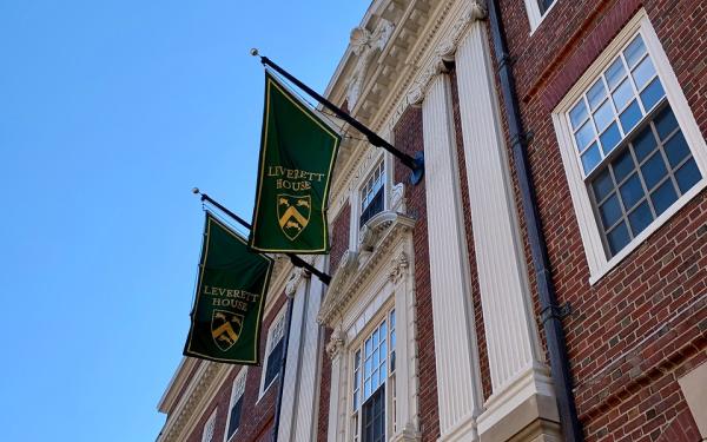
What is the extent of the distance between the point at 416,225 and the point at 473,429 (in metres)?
4.59

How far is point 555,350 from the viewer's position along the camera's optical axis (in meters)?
7.32

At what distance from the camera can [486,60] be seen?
11484mm

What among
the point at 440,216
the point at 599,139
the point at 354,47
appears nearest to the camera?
the point at 599,139

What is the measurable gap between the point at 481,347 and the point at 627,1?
162 inches

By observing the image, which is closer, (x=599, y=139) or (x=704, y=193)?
(x=704, y=193)

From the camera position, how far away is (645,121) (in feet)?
24.3

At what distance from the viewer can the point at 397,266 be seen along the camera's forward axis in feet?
39.6

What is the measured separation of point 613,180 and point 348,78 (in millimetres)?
11640

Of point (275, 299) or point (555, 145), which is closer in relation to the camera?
point (555, 145)

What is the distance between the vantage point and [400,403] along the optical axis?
34.1ft

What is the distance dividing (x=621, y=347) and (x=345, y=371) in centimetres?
689

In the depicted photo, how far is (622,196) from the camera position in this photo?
7.48m

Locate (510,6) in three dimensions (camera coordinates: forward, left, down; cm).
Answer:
(1148, -236, -321)

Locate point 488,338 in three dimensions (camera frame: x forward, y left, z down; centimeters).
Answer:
(854, -150, 131)

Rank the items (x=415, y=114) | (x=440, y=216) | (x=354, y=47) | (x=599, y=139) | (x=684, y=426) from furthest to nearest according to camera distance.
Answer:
(x=354, y=47)
(x=415, y=114)
(x=440, y=216)
(x=599, y=139)
(x=684, y=426)

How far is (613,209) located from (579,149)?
111cm

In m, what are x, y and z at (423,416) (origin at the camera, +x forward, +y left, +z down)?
(9.66, -0.88, 2.47)

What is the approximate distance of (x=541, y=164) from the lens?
9.02m

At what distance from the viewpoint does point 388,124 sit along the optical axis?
51.1 feet

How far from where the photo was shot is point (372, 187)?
51.1 feet

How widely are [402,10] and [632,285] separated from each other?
35.0 ft

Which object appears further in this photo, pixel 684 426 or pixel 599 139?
pixel 599 139
